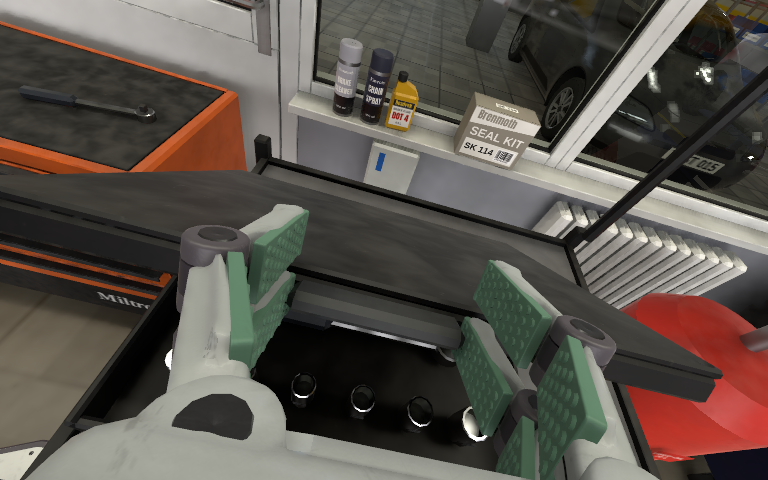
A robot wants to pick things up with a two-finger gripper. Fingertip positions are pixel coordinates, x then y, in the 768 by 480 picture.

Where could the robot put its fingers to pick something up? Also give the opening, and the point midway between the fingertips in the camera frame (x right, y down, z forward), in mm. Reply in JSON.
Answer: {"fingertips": [[340, 391], [375, 422]], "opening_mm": 44, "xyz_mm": [-26, 163, 295]}

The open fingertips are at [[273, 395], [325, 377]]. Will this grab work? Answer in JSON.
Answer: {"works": true}

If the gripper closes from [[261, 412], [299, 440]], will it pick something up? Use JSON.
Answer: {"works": false, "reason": "misses"}

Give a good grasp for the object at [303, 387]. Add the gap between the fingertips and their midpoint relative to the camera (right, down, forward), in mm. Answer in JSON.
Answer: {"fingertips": [[279, 393], [324, 396]], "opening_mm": 43, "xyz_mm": [-78, 149, 291]}

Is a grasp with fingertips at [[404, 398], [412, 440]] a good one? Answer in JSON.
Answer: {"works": true}

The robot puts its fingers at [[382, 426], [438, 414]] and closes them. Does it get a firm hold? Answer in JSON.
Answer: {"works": true}

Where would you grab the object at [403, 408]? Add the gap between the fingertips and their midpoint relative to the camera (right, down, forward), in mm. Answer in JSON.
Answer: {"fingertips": [[397, 395], [424, 441]], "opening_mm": 47, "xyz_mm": [27, 177, 300]}

